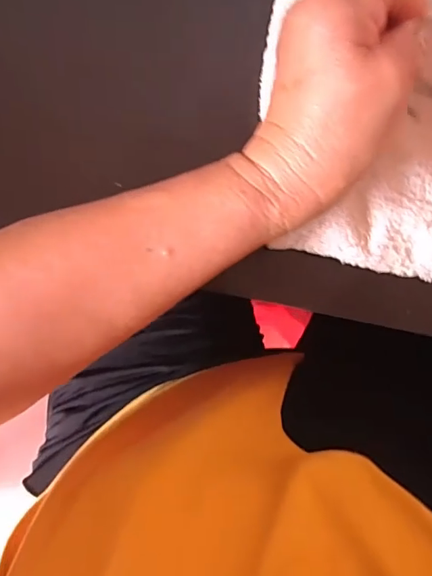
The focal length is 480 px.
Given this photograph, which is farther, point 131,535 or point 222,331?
point 222,331

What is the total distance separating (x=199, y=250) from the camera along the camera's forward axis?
0.21 metres

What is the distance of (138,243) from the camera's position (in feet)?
0.69

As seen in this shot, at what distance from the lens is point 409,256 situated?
27.1 centimetres

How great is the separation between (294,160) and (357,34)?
0.06 m

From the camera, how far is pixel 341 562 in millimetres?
203

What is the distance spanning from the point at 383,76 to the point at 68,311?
16.4 cm

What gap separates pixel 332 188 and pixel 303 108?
0.04m

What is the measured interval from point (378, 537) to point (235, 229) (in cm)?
14.3

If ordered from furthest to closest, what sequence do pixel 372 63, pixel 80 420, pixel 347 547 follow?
pixel 80 420 → pixel 347 547 → pixel 372 63

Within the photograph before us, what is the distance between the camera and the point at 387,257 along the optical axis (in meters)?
0.27

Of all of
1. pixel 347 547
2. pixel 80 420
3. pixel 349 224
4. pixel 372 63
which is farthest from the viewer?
pixel 80 420

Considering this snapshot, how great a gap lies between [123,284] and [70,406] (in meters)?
0.26

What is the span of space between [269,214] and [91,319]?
9.1 centimetres

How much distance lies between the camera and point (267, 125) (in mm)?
216

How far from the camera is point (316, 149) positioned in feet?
0.66

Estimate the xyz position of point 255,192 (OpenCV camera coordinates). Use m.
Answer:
(0.017, -0.042, 0.210)

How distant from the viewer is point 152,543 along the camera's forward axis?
0.641 feet

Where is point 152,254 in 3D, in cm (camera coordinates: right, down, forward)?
(-2.8, -1.5, 21.1)

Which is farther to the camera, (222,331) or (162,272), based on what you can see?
(222,331)

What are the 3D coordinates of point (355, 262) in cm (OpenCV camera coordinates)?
(7.9, -1.5, 27.1)

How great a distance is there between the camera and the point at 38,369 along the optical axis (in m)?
0.22

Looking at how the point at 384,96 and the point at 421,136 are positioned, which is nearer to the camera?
the point at 384,96
